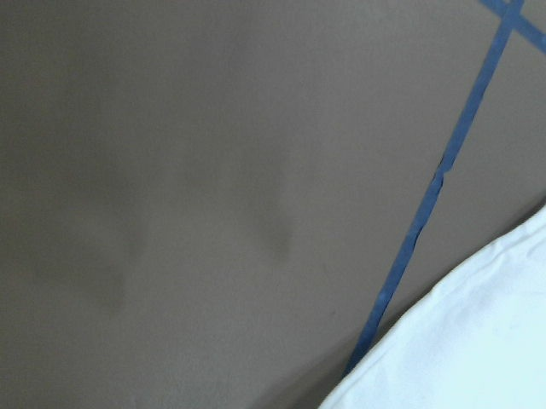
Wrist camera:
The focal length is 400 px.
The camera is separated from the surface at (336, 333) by 224 mm.
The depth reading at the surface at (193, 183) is 185 mm.
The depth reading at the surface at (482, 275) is 248 mm.
